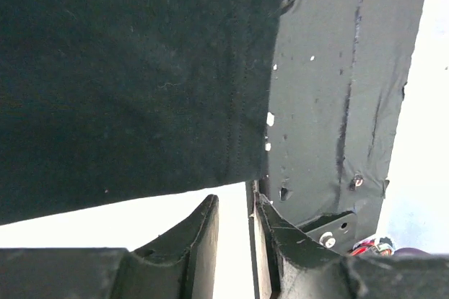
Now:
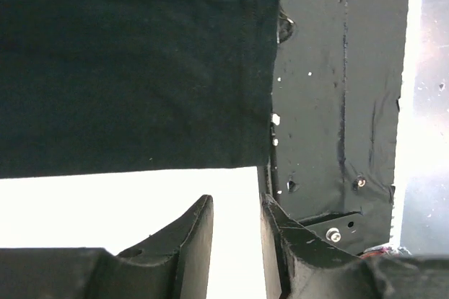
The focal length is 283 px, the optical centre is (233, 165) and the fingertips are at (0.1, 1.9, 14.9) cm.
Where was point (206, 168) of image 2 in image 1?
[186, 191]
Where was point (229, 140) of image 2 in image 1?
[214, 153]
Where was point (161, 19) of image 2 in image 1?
out of view
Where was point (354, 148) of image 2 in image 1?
[355, 144]
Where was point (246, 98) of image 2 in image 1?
[236, 98]
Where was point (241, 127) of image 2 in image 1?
[229, 136]
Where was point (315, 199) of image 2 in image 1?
[309, 203]
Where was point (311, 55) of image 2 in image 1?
[316, 33]
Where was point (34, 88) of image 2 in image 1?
out of view
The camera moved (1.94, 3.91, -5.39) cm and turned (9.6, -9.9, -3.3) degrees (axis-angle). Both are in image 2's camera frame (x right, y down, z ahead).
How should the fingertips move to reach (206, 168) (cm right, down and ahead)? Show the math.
Match in image 1: (186, 191)
Lens distortion: small
Without the rotation = (186, 191) rotated by (-9.6, 9.9, 3.3) degrees = (232, 238)
Shift in y = 238 - 168 = 70 px
Pixels from centre = 238 - 165 = 73 px
Depth = (focal length * move down - pixels from centre * move ahead) / shift = (283 * 3.91 - 73 * (-5.39)) / 70 = (1106.53 - (-393.47)) / 70 = 1500 / 70 = 21.4 cm
Right of the camera = (x - centre x) * depth / focal length = (206 - 233) * 21.4 / 283 = -2.0 cm
Down from the camera = (y - centre y) * depth / focal length = (168 - 165) * 21.4 / 283 = 0.2 cm
From the fingertips = (right, down, depth) - fingertips = (-2.0, 0.2, 21.4) - (0.1, 1.9, 14.9) = (-2.1, -1.7, 6.5) cm
Would the fingertips close on that exact spot? no
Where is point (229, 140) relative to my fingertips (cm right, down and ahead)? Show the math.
Match in image 1: (214, 153)
Lens distortion: small
Without the rotation = (214, 153) rotated by (-9.6, 9.9, 3.3) degrees = (263, 201)
Shift in y = 201 - 140 = 61 px
Pixels from centre = 201 - 165 = 36 px
Depth = (focal length * move down - pixels from centre * move ahead) / shift = (283 * 3.91 - 36 * (-5.39)) / 61 = (1106.53 - (-194.04)) / 61 = 1300.57 / 61 = 21.3 cm
Right of the camera = (x - centre x) * depth / focal length = (229 - 233) * 21.3 / 283 = -0.3 cm
Down from the camera = (y - centre y) * depth / focal length = (140 - 165) * 21.3 / 283 = -1.9 cm
From the fingertips = (right, down, depth) - fingertips = (-0.3, -1.9, 21.3) - (0.1, 1.9, 14.9) = (-0.4, -3.8, 6.4) cm
Would the fingertips close on that exact spot? no
